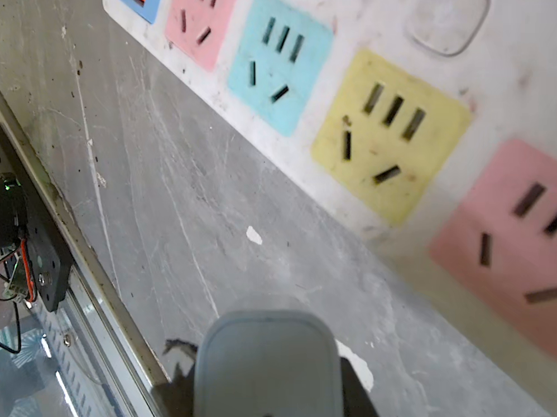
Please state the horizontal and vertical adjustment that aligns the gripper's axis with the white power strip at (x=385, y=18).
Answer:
31mm right, then 76mm up
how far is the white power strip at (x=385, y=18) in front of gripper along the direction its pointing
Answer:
about 39mm
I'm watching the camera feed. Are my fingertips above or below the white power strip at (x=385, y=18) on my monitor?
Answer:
below
